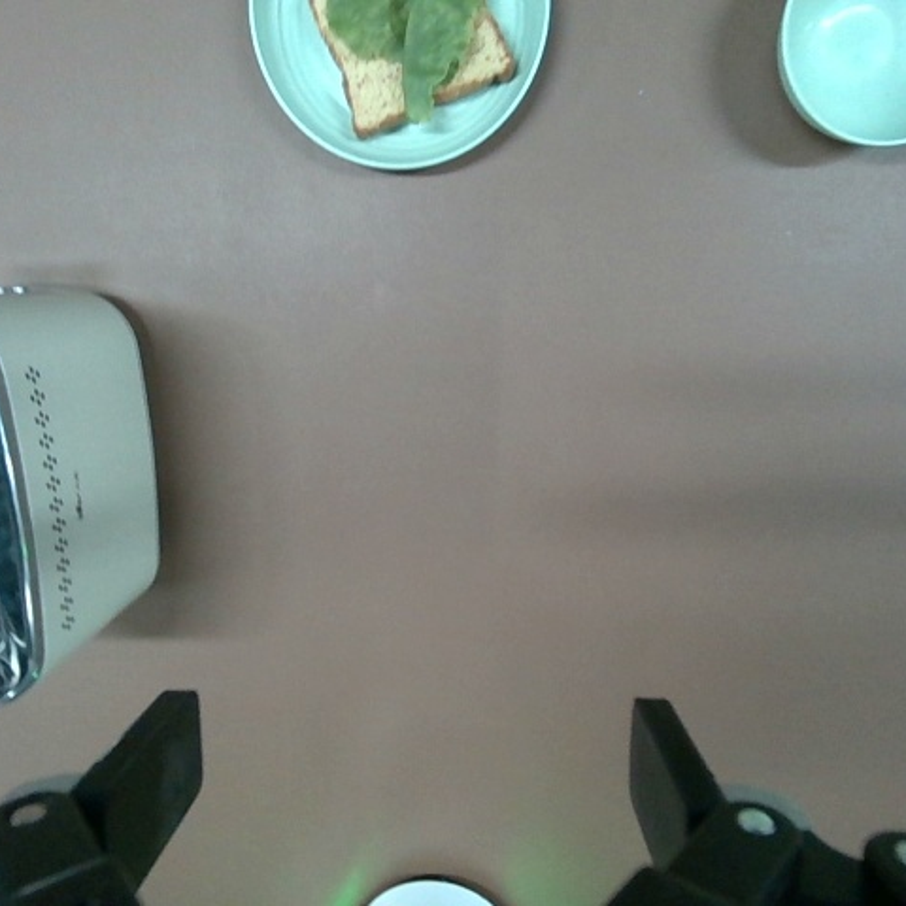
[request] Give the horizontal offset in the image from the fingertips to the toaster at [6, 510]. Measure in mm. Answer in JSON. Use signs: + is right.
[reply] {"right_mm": -248}
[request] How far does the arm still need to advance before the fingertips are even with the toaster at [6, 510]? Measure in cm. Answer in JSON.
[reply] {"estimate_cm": 24.7}
